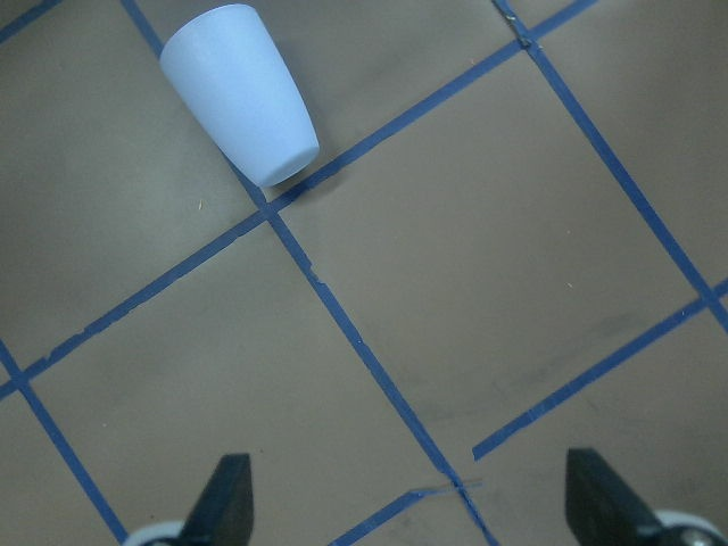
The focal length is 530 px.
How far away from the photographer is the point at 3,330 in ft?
1.382

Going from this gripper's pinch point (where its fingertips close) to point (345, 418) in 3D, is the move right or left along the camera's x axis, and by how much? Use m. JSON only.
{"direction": "left", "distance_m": 0.028}

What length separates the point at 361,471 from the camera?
406 millimetres

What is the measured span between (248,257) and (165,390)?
0.123m

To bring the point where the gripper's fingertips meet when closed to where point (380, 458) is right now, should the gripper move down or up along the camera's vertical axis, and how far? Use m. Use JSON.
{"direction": "down", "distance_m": 0.084}

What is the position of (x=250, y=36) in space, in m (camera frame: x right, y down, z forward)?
(-0.076, -0.157, 0.347)

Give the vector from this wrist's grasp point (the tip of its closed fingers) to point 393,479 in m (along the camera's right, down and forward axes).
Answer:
(0.009, 0.099, 0.244)

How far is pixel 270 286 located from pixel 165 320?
0.286 feet

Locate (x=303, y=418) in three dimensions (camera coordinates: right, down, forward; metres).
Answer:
(-0.048, 0.111, 0.409)

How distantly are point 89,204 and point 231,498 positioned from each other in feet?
1.202

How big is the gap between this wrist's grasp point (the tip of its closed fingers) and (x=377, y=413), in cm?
25.1

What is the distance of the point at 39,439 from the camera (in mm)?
418

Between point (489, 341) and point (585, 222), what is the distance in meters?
0.116

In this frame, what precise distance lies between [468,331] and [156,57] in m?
0.328

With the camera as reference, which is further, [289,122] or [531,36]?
[531,36]

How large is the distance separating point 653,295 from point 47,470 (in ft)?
1.611

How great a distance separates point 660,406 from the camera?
1.300 feet

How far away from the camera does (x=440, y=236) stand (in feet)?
1.333

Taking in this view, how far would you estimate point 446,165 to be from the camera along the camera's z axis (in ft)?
1.336

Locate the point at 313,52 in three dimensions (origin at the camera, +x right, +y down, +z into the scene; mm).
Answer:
(-41, -175, 415)

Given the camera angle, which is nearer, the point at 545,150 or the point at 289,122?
the point at 289,122

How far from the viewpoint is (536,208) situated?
40.3 centimetres

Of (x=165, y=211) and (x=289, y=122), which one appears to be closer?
(x=289, y=122)

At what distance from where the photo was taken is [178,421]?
1.356 ft

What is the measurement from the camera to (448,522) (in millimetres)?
402
